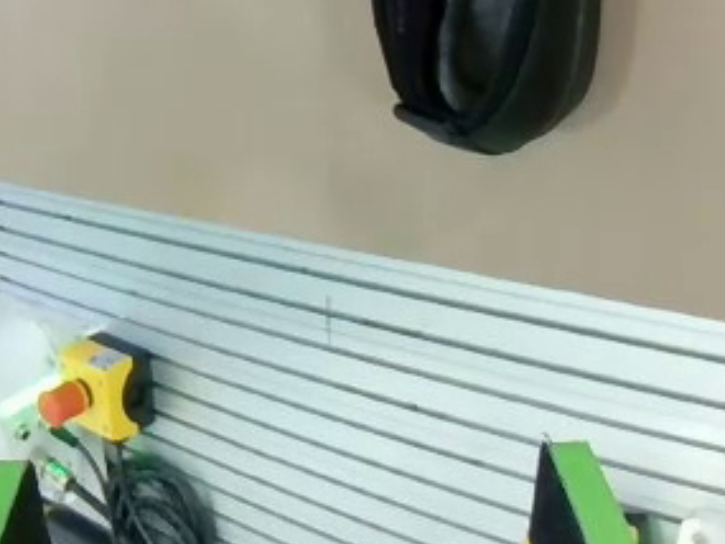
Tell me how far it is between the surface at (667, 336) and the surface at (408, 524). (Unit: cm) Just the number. 28.5
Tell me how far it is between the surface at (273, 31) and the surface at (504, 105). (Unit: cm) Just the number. 18.5
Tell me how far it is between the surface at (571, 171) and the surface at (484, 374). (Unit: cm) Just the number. 25.7
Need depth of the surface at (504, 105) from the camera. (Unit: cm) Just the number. 34.4
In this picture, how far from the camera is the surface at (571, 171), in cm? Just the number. 41.2
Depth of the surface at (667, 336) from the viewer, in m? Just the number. 0.549
